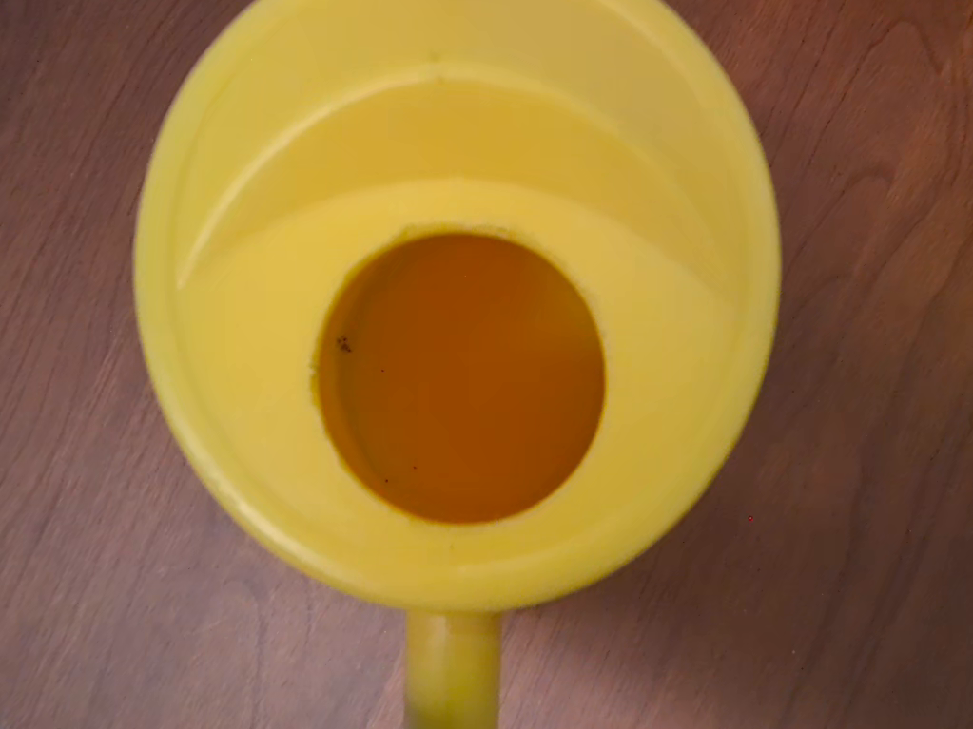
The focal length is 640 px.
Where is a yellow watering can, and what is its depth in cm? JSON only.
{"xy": [460, 242], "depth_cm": 9.9}
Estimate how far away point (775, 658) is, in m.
0.21
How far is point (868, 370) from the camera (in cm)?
21.8
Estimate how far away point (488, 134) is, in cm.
10.0
